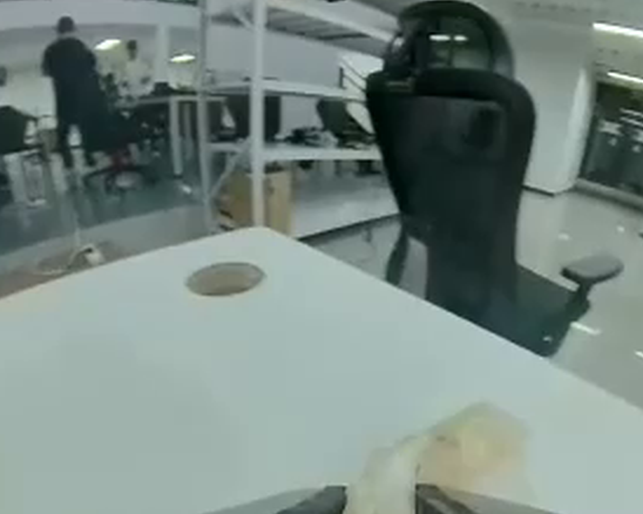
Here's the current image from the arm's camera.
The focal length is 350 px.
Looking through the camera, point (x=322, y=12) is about 6 feet away.
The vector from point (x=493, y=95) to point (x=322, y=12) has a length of 6 feet.
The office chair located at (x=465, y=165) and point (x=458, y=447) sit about 2 feet from each other.
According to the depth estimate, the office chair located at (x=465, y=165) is 2 feet from the camera.
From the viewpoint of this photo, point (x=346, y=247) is 9 feet away.
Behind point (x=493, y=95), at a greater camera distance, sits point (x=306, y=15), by 4 feet.
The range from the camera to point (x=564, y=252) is 9 feet.
